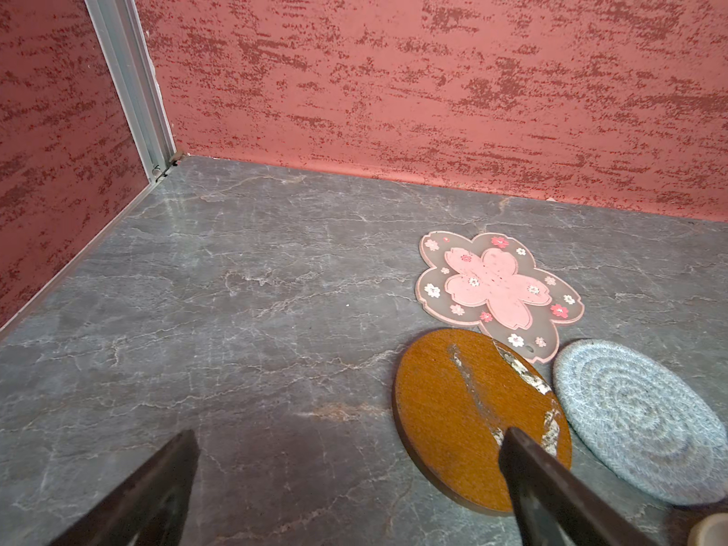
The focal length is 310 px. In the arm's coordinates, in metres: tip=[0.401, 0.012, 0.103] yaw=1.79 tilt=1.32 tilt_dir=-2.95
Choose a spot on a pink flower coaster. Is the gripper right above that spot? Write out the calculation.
Pink flower coaster: pixel (483, 285)
Spot straight below the gripper: (331, 522)
Gap right in the picture ≈ 0.135 m
Gap up in the picture ≈ 0.168 m
Picture right, in the arm's axes = (cos(yaw), sin(yaw)) = (cos(1.79), sin(1.79)) = (-0.217, 0.976)
Picture up, in the arm's axes = (-sin(yaw), cos(yaw)) = (-0.976, -0.217)
Move = gap right × picture right + gap up × picture up = 0.135 × (-0.217, 0.976) + 0.168 × (-0.976, -0.217) = (-0.193, 0.095) m
New position = tip + move = (0.401, 0.012) + (-0.193, 0.095) = (0.208, 0.107) m
Length of the move = √((-0.193)² + 0.095²) = 0.215 m
Lined up (within 0.02 m)? 0.215 ≥ 0.02, so no
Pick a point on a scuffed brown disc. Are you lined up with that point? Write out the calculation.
Scuffed brown disc: pixel (468, 389)
Spot straight below the gripper: (331, 522)
Gap right in the picture ≈ 0.089 m
Gap up in the picture ≈ 0.066 m
Picture right, in the arm's axes = (cos(yaw), sin(yaw)) = (cos(1.79), sin(1.79)) = (-0.217, 0.976)
Picture up, in the arm's axes = (-sin(yaw), cos(yaw)) = (-0.976, -0.217)
Move = gap right × picture right + gap up × picture up = 0.089 × (-0.217, 0.976) + 0.066 × (-0.976, -0.217) = (-0.084, 0.073) m
New position = tip + move = (0.401, 0.012) + (-0.084, 0.073) = (0.317, 0.085) m
Length of the move = √((-0.084)² + 0.073²) = 0.111 m
Lined up (within 0.02 m)? 0.111 ≥ 0.02, so no
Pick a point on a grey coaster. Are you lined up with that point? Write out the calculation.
Grey coaster: pixel (638, 416)
Spot straight below the gripper: (331, 522)
Gap right in the picture ≈ 0.211 m
Gap up in the picture ≈ 0.059 m
Picture right, in the arm's axes = (cos(yaw), sin(yaw)) = (cos(1.79), sin(1.79)) = (-0.217, 0.976)
Picture up, in the arm's axes = (-sin(yaw), cos(yaw)) = (-0.976, -0.217)
Move = gap right × picture right + gap up × picture up = 0.211 × (-0.217, 0.976) + 0.059 × (-0.976, -0.217) = (-0.103, 0.193) m
New position = tip + move = (0.401, 0.012) + (-0.103, 0.193) = (0.298, 0.205) m
Length of the move = √((-0.103)² + 0.193²) = 0.219 m
Lined up (within 0.02 m)? 0.219 ≥ 0.02, so no
